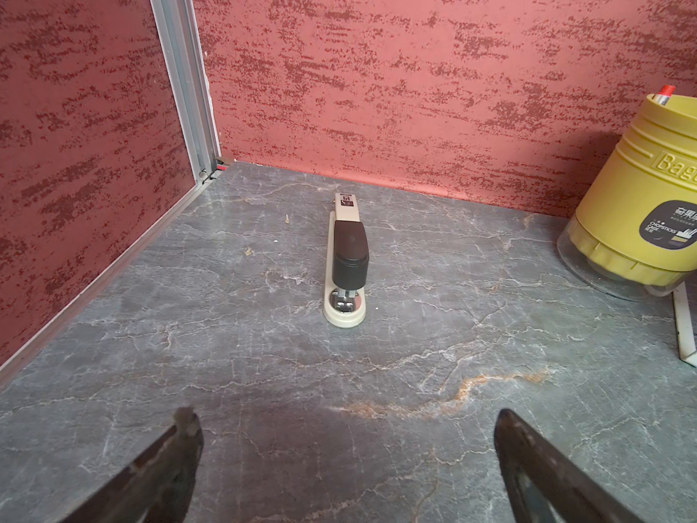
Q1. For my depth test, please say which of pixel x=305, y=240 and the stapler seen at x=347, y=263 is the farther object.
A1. It would be pixel x=305, y=240.

